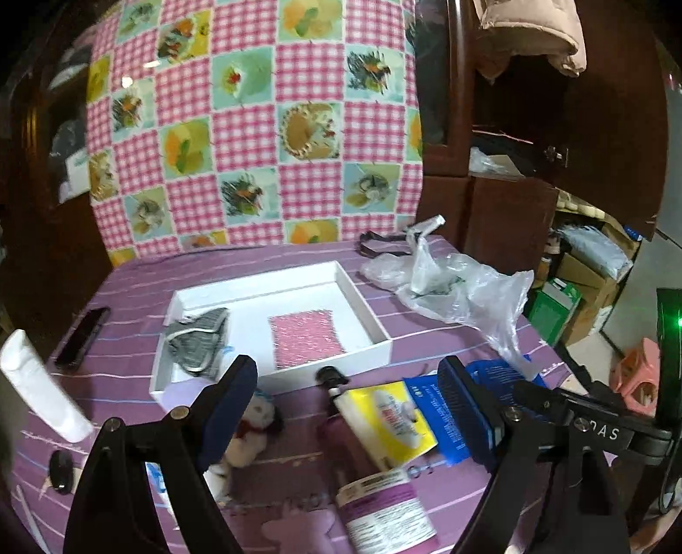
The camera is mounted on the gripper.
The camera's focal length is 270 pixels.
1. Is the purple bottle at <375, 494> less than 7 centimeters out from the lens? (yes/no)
no
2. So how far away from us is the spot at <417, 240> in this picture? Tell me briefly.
Roughly 37.3 centimeters from the viewpoint.
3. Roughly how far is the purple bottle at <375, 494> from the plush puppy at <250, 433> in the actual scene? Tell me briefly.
Estimated: 11.2 centimeters.
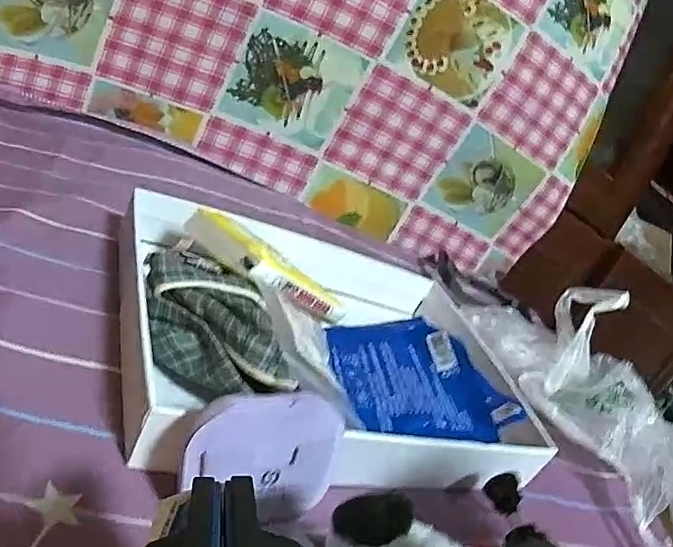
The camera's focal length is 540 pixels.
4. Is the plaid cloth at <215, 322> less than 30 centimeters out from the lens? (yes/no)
yes
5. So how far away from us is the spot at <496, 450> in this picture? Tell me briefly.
Roughly 27.9 centimeters from the viewpoint.
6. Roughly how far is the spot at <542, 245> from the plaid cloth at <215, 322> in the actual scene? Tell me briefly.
Estimated: 55.2 centimeters.
